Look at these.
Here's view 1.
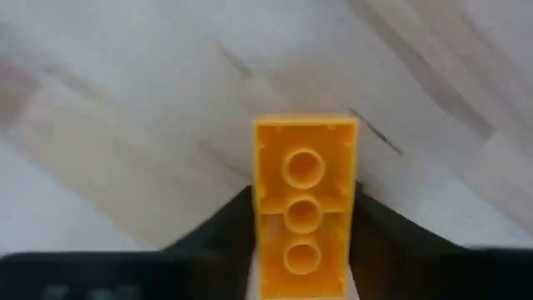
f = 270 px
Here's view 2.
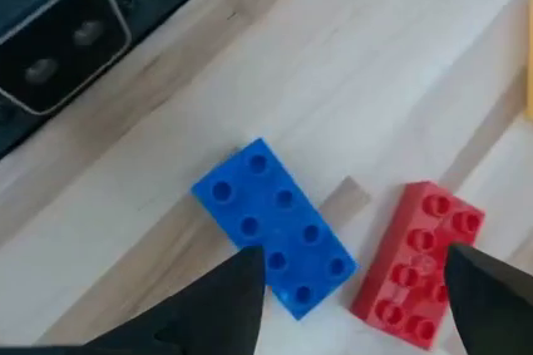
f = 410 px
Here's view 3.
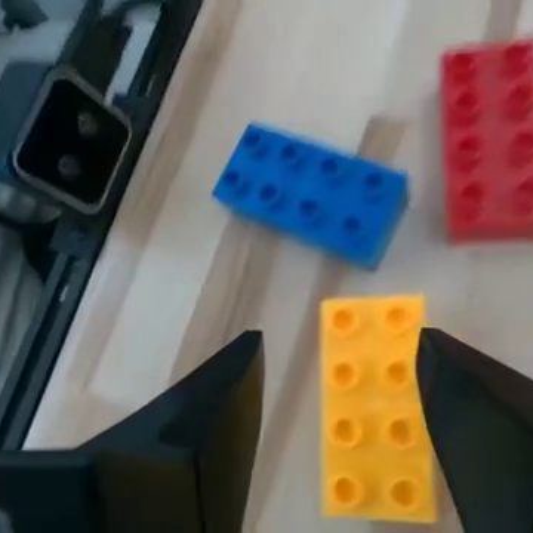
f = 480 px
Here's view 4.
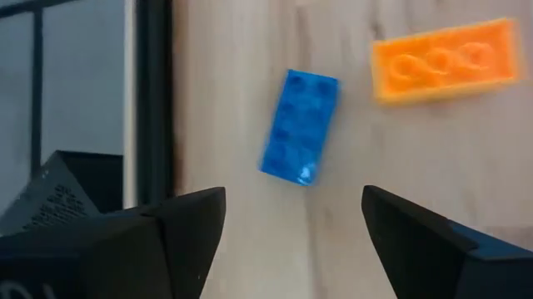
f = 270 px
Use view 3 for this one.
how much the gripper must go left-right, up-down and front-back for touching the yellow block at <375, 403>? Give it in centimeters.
right 1.2; down 2.9; forward 2.0
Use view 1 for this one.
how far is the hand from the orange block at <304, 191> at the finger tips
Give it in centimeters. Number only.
2.3
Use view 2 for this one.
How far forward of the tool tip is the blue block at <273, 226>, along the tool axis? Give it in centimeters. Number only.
3.9
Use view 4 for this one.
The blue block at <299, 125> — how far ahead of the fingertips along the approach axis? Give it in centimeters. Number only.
4.6
